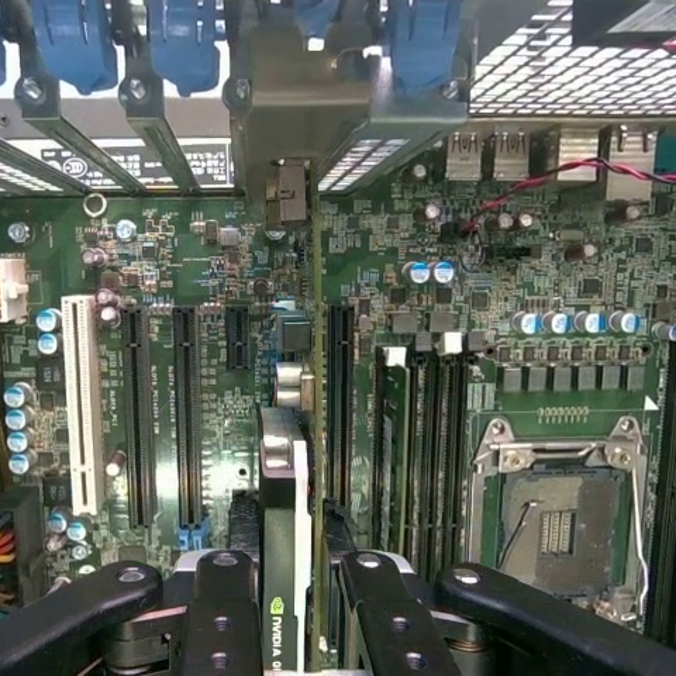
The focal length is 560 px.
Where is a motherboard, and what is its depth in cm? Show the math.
Location: (492, 359)
Edges: (6, 378), (662, 406)
Size in the image = sqrt((662 - 6)**2 + (406 - 378)**2) = 657 px
Physical size ~ 27.3 cm
Depth = focal length * physical size / size in the image = 560 * 27.3 / 657 = 23.3 cm
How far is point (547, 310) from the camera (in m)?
0.226
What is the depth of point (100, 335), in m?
0.221
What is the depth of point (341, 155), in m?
0.140
